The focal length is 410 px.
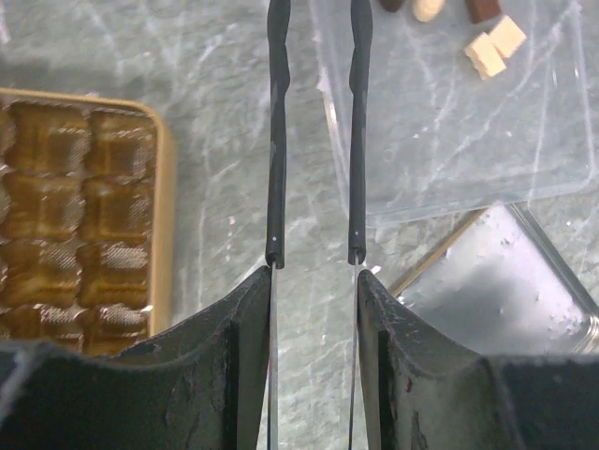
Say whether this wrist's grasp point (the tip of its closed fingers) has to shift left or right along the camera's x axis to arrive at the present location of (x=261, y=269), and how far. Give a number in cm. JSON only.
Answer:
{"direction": "left", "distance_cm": 1.9}

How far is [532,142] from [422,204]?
0.13 metres

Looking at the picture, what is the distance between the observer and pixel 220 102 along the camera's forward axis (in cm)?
32.5

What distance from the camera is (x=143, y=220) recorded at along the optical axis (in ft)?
0.91

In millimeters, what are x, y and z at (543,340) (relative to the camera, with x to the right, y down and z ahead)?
(239, 113, 374)

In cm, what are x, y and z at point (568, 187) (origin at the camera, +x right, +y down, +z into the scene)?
(26.2, -3.6, 37.1)

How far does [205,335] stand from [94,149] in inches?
8.98

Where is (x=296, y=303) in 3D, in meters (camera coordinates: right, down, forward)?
(-0.002, 0.065, 0.340)

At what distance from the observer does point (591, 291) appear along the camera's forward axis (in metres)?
0.38

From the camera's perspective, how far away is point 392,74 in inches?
13.49

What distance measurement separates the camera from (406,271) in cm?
35.2

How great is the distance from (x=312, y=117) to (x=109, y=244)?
17.9 cm

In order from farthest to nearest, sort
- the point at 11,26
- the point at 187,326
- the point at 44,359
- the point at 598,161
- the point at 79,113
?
the point at 598,161
the point at 11,26
the point at 79,113
the point at 187,326
the point at 44,359

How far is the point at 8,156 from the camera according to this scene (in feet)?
0.86

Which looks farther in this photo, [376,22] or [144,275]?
[376,22]

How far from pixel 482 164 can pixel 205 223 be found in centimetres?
24.9

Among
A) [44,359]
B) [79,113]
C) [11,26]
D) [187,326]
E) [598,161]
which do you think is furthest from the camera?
[598,161]

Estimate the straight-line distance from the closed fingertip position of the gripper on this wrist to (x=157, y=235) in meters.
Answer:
0.16

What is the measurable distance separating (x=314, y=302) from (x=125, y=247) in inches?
5.99

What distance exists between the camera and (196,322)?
0.310 ft

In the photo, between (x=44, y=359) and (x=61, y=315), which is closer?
(x=44, y=359)

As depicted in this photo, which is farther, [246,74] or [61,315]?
[246,74]

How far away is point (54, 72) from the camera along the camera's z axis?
308 mm

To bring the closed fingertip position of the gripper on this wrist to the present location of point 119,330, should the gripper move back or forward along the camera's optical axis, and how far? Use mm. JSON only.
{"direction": "forward", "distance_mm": 126}

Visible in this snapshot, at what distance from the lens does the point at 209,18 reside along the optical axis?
0.32 m

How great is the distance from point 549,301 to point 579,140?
16.0 cm

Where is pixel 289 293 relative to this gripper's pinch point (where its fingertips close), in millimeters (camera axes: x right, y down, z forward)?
(-14, 39, 190)
